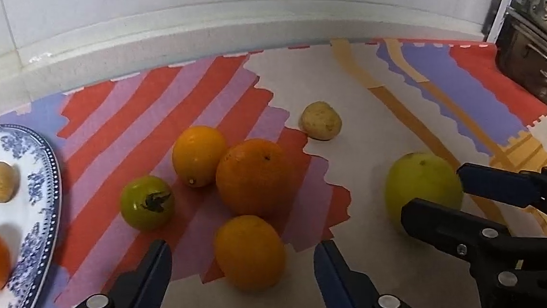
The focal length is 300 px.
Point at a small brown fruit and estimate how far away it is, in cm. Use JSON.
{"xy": [321, 121], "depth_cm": 19.7}
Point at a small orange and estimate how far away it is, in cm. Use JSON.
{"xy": [251, 247], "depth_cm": 12.6}
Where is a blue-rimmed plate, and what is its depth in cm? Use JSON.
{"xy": [47, 180], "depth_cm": 16.0}
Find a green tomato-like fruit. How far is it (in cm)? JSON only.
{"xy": [146, 202], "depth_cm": 14.1}
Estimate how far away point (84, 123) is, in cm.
21.6
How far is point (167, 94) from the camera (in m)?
0.239
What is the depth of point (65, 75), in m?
0.219
